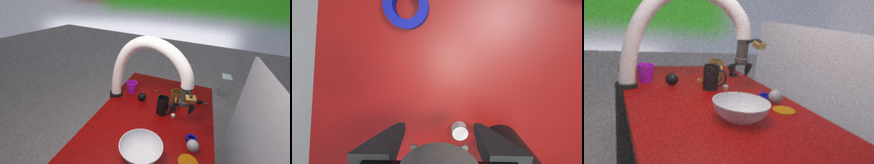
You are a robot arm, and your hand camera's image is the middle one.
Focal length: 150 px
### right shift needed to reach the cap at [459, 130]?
Yes.

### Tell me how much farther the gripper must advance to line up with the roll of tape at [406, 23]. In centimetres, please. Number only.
5.1

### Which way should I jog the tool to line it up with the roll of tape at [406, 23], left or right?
left

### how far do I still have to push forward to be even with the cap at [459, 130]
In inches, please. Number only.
2.2

